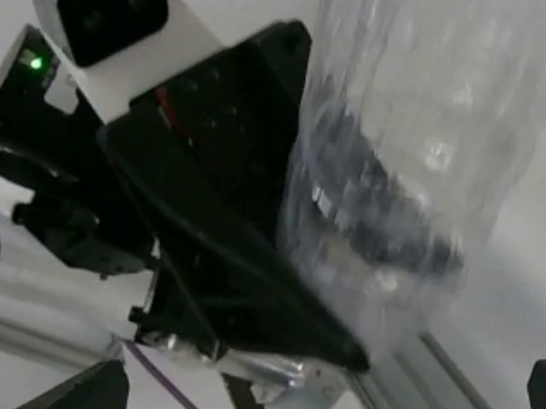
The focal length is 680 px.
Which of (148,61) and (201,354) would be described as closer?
(148,61)

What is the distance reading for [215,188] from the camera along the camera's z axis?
25.4 cm

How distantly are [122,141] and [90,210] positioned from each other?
0.121 meters

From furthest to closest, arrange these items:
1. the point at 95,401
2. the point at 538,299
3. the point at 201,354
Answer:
the point at 201,354
the point at 538,299
the point at 95,401

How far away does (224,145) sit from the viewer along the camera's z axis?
260 mm

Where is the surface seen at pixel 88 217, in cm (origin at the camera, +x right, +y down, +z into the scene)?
(-9.5, 0.7, 36.1)

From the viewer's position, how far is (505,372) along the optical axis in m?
0.450

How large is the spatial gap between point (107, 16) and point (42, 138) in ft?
0.306

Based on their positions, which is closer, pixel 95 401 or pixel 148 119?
pixel 95 401

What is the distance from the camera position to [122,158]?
242 mm

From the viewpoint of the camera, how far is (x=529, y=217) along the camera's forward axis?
19.65 inches

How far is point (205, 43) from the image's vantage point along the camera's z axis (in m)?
0.275

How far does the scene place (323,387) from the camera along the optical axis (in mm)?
578

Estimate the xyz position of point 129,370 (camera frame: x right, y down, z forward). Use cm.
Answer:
(-18.9, 22.0, 89.7)

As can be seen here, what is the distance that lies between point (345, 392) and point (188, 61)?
36.8cm

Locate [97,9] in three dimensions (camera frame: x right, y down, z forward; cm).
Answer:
(-6.0, -6.6, 24.5)

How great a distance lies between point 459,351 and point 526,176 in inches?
5.84

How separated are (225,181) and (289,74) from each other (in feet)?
0.161

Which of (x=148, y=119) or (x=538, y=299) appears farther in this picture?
(x=538, y=299)

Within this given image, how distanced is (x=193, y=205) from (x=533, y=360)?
0.303 meters

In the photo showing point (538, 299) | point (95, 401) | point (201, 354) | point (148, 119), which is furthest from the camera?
point (201, 354)

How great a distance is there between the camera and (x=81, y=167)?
0.331 meters

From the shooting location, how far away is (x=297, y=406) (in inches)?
23.31
